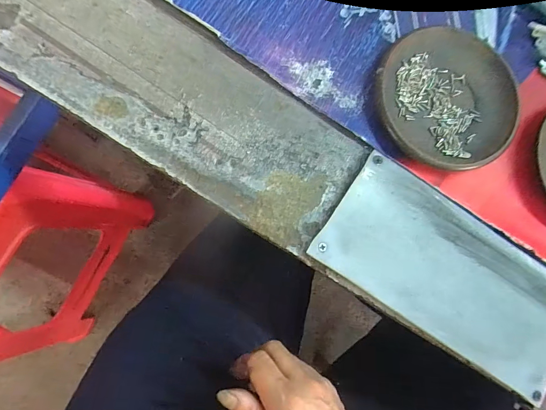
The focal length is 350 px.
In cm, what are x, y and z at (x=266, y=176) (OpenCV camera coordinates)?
(-0.5, -2.1, 25.8)

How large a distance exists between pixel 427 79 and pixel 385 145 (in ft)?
0.224

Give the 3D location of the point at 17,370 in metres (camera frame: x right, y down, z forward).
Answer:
(-0.604, 0.391, 0.826)

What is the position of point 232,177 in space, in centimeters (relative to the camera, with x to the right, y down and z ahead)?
(-3.0, -2.0, 25.5)

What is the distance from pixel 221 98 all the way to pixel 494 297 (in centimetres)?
25.3

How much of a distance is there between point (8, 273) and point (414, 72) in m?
0.960

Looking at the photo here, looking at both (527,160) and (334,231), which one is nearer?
(334,231)

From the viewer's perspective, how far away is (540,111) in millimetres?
290

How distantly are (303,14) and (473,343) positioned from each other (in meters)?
0.283

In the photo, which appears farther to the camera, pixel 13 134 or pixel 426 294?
pixel 13 134

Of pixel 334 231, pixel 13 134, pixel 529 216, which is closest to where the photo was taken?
pixel 334 231

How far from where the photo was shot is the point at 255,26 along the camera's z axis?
0.272 metres

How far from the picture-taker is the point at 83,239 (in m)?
0.864

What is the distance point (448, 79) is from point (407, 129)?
0.060m

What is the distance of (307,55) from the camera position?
0.900 ft

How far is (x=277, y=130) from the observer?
264 mm

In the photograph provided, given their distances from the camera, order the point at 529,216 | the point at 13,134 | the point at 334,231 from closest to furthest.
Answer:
the point at 334,231, the point at 529,216, the point at 13,134

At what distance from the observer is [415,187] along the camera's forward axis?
265 mm

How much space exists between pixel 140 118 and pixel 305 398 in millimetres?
237

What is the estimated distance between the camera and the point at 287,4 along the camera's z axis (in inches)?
10.96

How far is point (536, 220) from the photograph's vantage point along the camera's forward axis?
0.274 meters

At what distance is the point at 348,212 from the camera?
0.252 metres

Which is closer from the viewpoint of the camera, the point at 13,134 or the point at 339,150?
the point at 339,150
